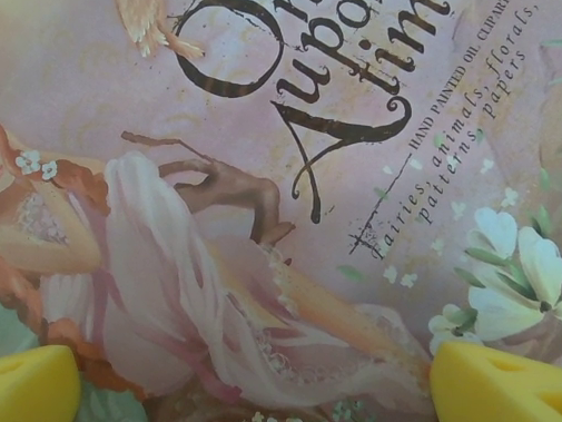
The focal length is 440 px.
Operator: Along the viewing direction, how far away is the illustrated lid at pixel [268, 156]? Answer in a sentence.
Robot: The photo places the illustrated lid at pixel [268, 156] at a depth of 104 millimetres.
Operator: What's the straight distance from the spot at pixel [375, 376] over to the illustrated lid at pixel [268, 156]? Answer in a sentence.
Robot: The distance separating the spot at pixel [375, 376] and the illustrated lid at pixel [268, 156] is roughly 55 millimetres.
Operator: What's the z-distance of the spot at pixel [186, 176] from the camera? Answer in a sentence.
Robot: The camera is separated from the spot at pixel [186, 176] by 100 millimetres.
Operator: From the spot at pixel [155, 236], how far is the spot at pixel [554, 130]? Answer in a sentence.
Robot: Taking depth into account, the spot at pixel [155, 236] and the spot at pixel [554, 130] are 100 millimetres apart.
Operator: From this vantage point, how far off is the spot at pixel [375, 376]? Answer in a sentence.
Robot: The distance from the camera to the spot at pixel [375, 376] is 98 millimetres.
